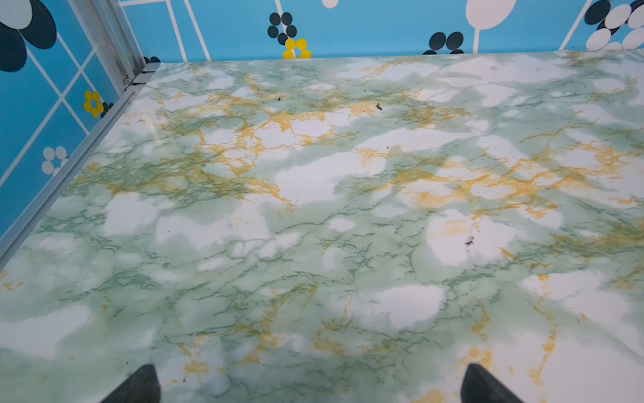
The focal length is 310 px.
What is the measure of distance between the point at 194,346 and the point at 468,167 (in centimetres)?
22.8

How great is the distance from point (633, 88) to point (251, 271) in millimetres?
391

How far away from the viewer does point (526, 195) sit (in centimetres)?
23.2

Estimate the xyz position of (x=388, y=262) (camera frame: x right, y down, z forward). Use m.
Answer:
(0.043, 0.036, 0.201)

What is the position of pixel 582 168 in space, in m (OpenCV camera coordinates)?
(0.199, -0.023, 0.248)

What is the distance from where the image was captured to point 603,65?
344 millimetres

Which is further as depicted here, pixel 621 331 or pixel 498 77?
pixel 498 77

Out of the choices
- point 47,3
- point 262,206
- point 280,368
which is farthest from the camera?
point 47,3

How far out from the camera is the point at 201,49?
42.2 cm

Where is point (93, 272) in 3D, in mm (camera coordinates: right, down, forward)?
(-155, 45, 202)

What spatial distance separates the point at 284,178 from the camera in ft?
0.83

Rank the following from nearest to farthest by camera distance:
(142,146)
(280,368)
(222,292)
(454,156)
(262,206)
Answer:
(280,368) → (222,292) → (262,206) → (454,156) → (142,146)

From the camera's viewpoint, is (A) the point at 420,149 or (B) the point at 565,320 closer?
(B) the point at 565,320

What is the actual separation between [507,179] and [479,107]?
0.09 metres

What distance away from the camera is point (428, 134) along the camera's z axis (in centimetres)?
28.2

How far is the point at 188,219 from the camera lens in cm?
22.9

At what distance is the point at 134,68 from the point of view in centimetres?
42.2

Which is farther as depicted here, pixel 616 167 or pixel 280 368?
pixel 616 167

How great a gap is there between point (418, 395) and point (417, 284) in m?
0.06

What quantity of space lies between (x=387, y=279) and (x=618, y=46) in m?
0.45

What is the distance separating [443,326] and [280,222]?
12.0 centimetres

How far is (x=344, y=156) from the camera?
26.7 cm

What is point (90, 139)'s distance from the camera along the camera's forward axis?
1.144 ft
